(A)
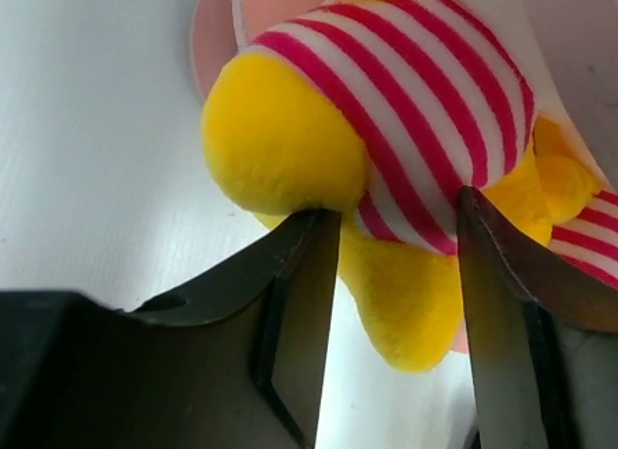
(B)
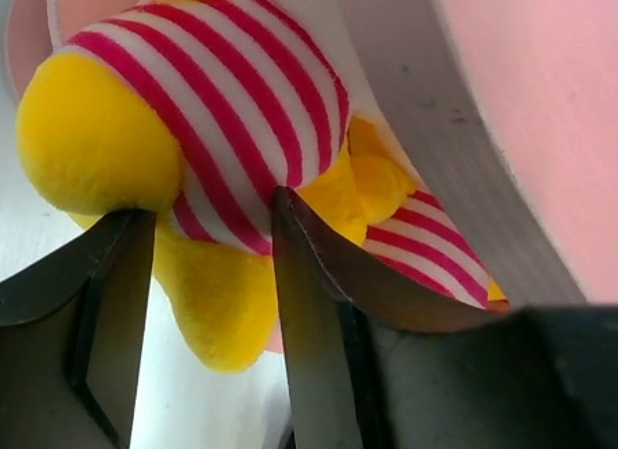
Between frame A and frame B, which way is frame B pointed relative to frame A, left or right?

Right.

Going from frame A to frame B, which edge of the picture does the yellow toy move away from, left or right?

Right.

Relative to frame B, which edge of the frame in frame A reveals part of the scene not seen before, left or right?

Left.

